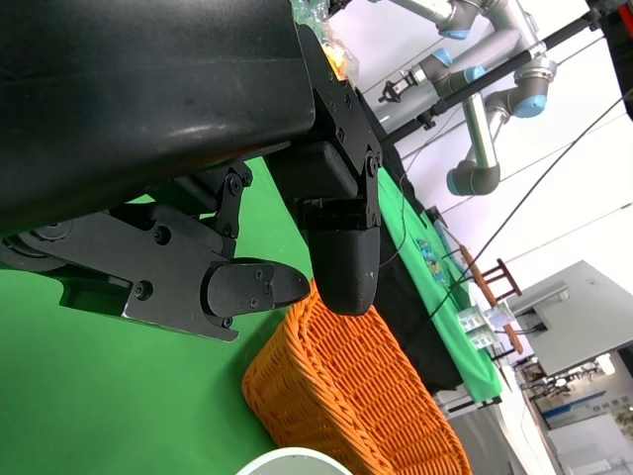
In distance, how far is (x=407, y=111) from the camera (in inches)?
59.70

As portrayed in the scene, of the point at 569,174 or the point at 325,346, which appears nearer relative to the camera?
the point at 325,346

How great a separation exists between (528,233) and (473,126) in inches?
29.62

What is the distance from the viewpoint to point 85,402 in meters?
0.209

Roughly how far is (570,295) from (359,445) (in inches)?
53.11

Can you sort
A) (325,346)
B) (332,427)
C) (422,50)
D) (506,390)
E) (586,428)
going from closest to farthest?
(332,427), (325,346), (506,390), (422,50), (586,428)

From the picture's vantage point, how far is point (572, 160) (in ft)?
5.469

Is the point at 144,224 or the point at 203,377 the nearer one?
the point at 144,224

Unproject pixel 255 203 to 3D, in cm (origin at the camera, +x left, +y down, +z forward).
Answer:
(8.6, -4.5, 50.1)

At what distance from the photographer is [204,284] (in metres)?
0.119

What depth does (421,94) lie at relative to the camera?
4.845 ft

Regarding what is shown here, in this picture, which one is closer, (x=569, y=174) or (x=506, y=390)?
(x=506, y=390)

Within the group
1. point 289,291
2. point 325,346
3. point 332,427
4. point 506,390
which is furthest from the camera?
point 506,390

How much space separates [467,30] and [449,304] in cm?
101.9

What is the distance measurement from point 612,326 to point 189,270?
1.381m

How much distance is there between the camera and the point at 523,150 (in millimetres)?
1700

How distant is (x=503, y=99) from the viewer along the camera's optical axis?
147.0cm

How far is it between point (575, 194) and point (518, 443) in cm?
116.5

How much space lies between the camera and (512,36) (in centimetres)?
137.4

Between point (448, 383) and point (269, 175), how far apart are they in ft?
2.286

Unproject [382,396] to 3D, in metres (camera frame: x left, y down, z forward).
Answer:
(-0.066, 0.174, 0.429)

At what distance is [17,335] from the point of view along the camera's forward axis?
197 mm

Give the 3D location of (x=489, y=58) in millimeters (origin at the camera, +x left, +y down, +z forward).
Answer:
(-607, -655, 1404)
